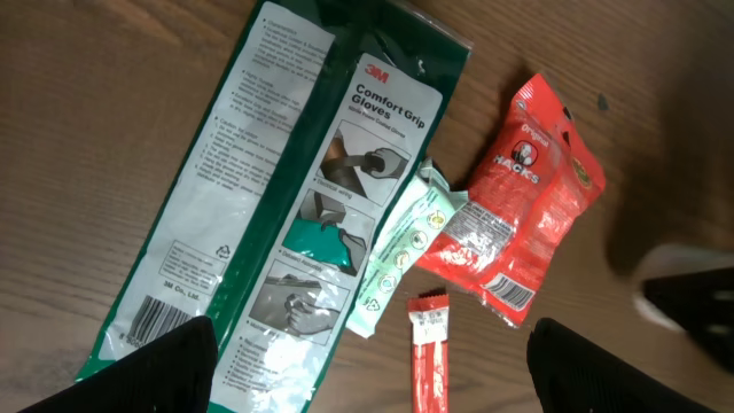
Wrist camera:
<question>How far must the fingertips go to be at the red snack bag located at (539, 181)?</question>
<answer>213mm</answer>
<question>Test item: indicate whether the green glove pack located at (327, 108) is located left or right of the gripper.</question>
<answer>left</answer>
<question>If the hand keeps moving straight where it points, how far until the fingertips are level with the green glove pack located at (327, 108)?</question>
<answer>164mm</answer>
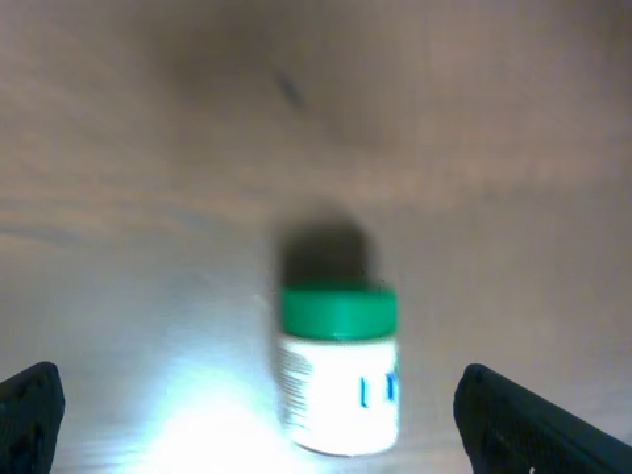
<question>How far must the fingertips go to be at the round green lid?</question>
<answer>120mm</answer>
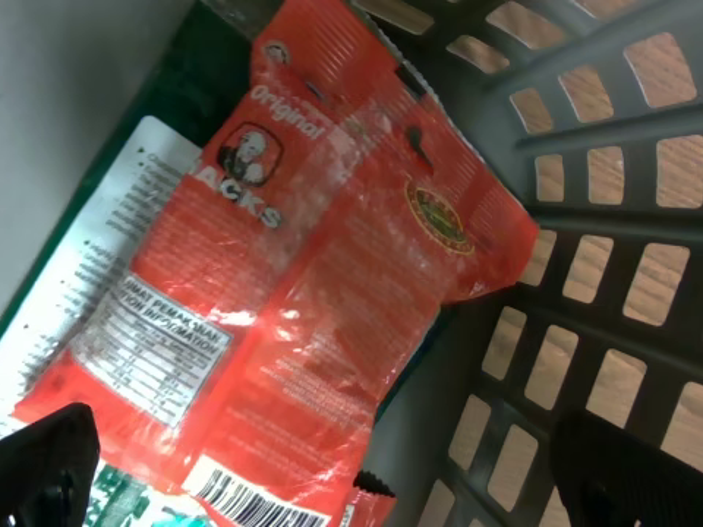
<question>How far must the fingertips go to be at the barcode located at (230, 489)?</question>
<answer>64mm</answer>
